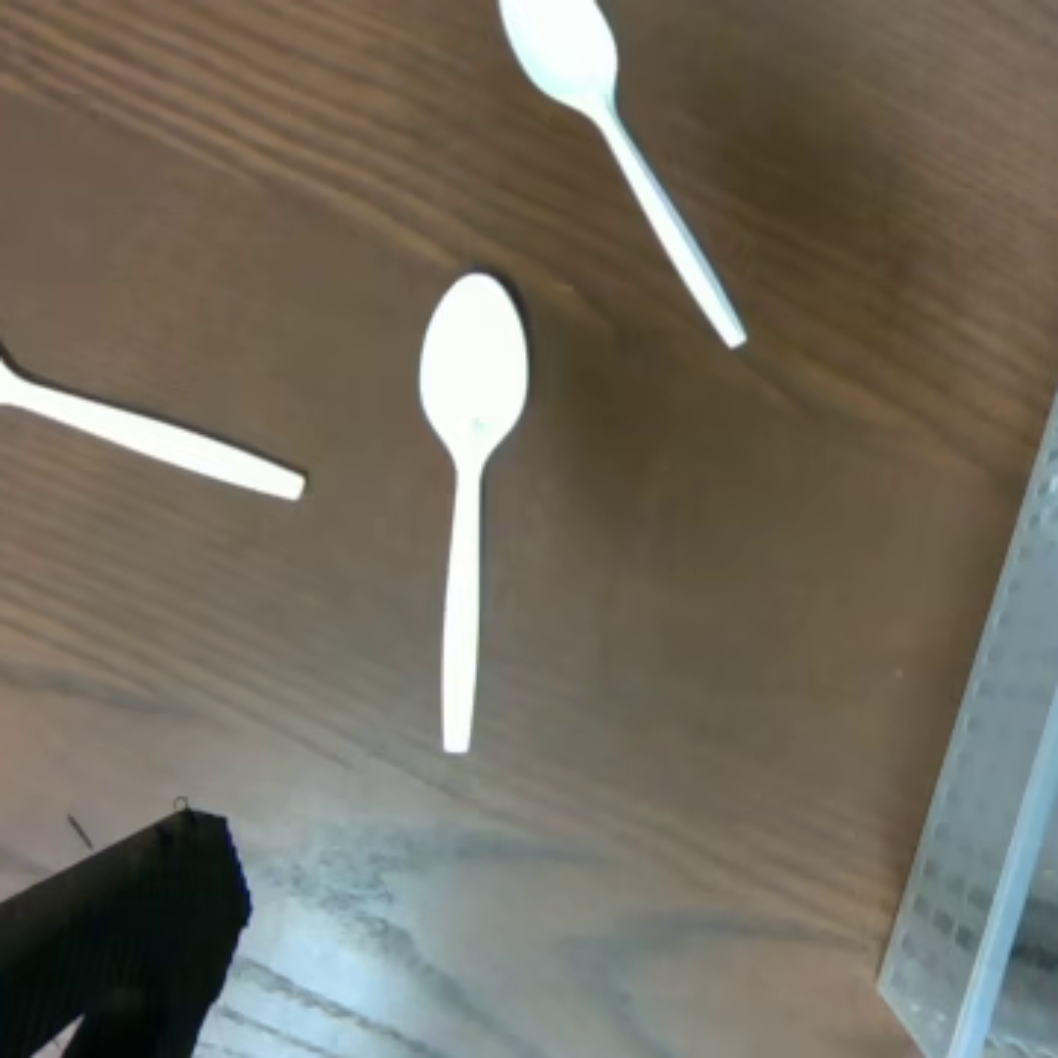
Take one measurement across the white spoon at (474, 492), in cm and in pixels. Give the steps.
Actual size ≈ 15.4 cm
Opposite edges: (474, 274), (474, 700)
Size in the image = 700 - 274 = 426 px
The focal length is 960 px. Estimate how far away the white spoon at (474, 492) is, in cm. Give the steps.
Distance from the camera = focal length · actual size / size in the image = 960 · 15.4 / 426 = 34.7 cm
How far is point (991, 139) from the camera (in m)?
0.397
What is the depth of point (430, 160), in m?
0.357
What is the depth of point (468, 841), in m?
0.333
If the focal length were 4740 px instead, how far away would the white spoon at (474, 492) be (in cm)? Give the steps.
Distance from the camera = focal length · actual size / size in the image = 4740 · 15.4 / 426 = 171.4 cm
